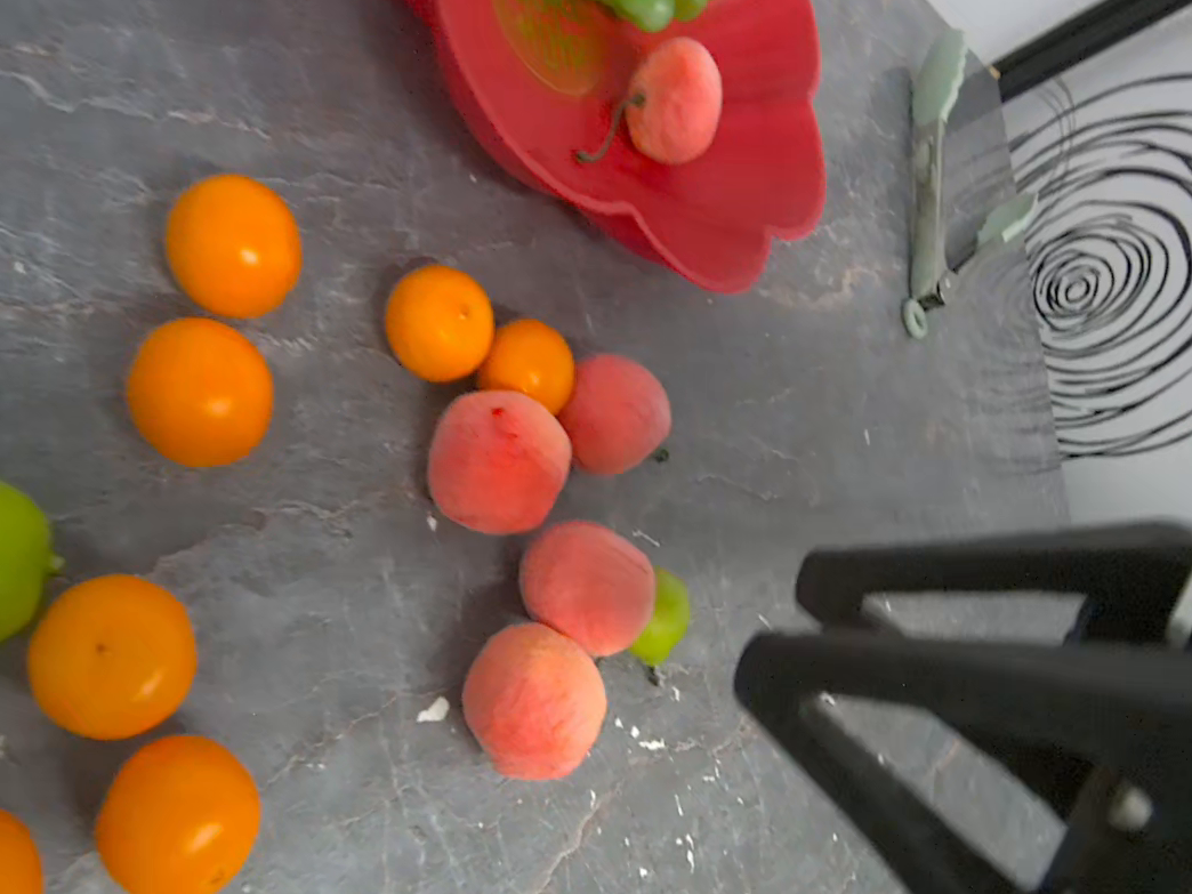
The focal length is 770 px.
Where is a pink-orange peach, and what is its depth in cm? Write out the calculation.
Position in the image: (500, 451)
Edge pixels: (472, 528), (523, 395)
Apparent size = √((523 - 472)² + (528 - 395)²) = 142 px
Real size ≈ 4.0 cm
Depth = focal length · real size / apparent size = 770 · 4.0 / 142 = 21.7 cm
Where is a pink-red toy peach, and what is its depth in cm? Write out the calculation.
Position in the image: (531, 698)
Edge pixels: (470, 673), (596, 737)
Apparent size = √((596 - 470)² + (737 - 673)²) = 141 px
Real size ≈ 4.0 cm
Depth = focal length · real size / apparent size = 770 · 4.0 / 141 = 21.8 cm
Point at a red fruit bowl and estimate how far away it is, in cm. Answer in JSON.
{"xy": [539, 61], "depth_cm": 30.5}
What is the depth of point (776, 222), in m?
0.315
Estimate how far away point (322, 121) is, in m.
0.240
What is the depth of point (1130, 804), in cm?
11.3
